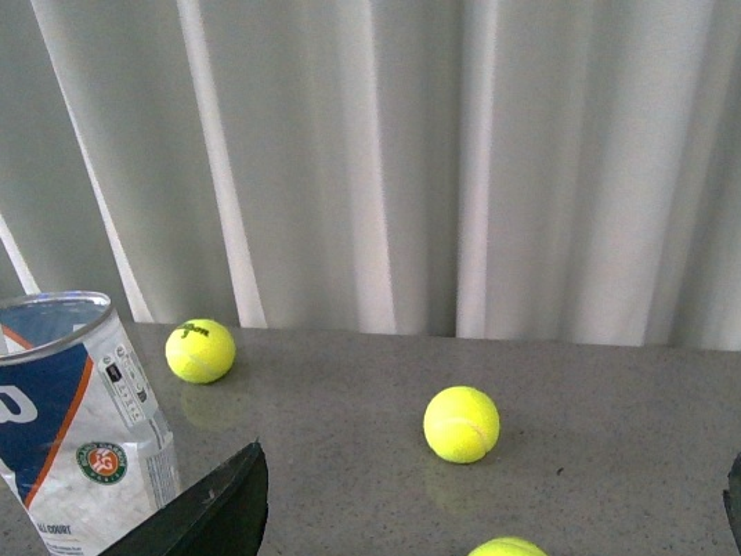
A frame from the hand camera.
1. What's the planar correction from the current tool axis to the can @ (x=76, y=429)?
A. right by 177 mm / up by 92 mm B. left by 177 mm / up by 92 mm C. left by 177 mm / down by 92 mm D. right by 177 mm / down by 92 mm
C. left by 177 mm / down by 92 mm
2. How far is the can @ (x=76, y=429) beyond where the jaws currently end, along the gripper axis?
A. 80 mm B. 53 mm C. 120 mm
C. 120 mm
